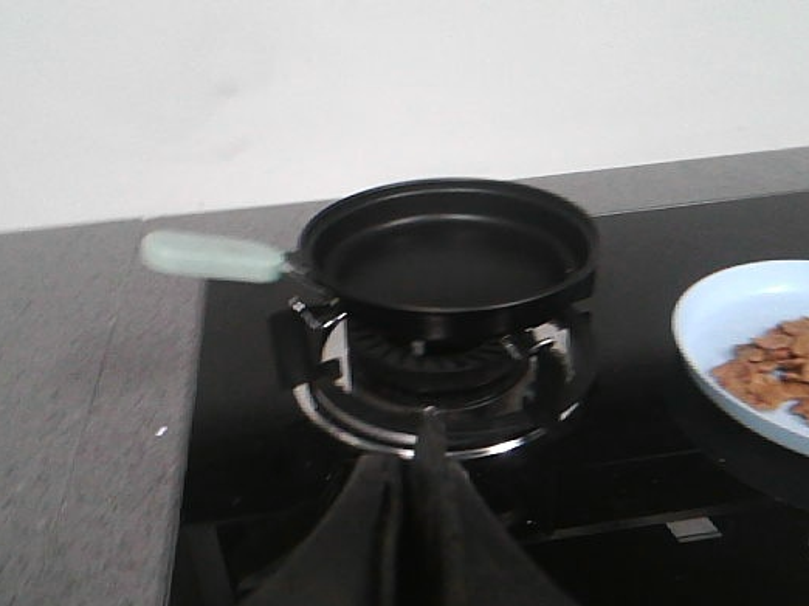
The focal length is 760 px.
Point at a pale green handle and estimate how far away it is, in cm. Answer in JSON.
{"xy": [169, 251], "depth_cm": 33.7}
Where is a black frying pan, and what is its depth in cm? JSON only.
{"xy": [448, 259], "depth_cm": 45.3}
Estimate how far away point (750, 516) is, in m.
0.355
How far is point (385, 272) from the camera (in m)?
0.440
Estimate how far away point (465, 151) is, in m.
0.681
